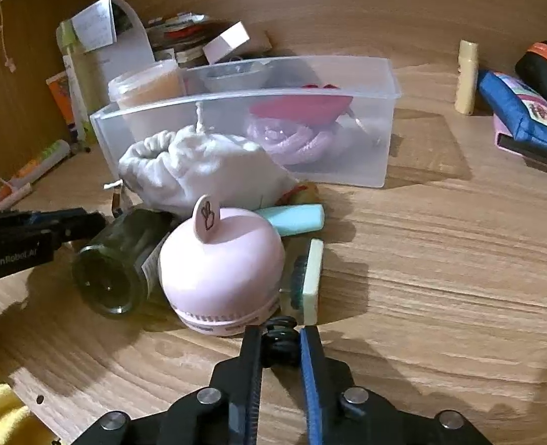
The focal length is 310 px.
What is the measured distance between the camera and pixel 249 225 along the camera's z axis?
14.1 cm

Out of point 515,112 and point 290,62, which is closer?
point 515,112

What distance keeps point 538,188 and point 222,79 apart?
36.1 cm

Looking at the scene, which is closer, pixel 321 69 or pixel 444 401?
pixel 444 401

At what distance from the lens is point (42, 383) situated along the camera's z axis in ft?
0.397

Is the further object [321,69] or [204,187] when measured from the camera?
[321,69]

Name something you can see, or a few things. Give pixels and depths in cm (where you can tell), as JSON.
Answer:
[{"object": "pink dome-shaped gadget", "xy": [222, 267], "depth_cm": 12.5}, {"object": "wooden desk", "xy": [458, 277], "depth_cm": 14.7}, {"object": "green glass jar", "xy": [115, 267]}, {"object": "clear plastic bin", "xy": [362, 125]}, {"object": "white cloth pouch", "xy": [202, 166], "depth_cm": 15.5}, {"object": "black coil", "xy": [281, 342], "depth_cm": 10.8}]

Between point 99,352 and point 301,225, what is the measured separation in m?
0.132

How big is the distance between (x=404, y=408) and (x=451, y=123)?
0.334m

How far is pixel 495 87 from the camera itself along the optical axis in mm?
266

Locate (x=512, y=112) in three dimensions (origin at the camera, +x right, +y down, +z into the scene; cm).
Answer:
(22.3, -11.3, 21.7)

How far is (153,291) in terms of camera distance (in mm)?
167

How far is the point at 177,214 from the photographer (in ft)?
0.564

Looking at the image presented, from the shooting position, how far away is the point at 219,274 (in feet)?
0.407

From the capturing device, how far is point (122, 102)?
226 mm

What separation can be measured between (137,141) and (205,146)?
0.427 ft

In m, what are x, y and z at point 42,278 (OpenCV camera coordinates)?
(-0.182, 0.038, 0.192)

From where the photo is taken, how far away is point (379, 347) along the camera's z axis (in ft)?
0.405
